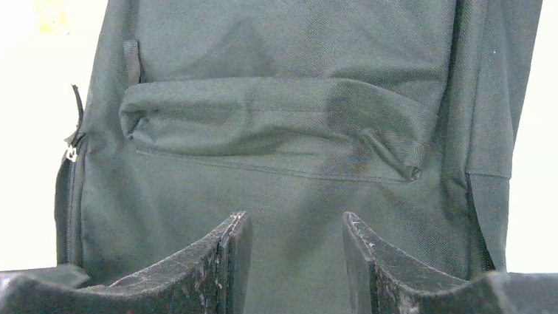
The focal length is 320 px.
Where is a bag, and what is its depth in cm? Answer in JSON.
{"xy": [291, 111], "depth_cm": 21.5}
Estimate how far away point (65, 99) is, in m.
0.36
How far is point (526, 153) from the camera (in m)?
0.24
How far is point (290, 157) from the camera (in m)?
0.23
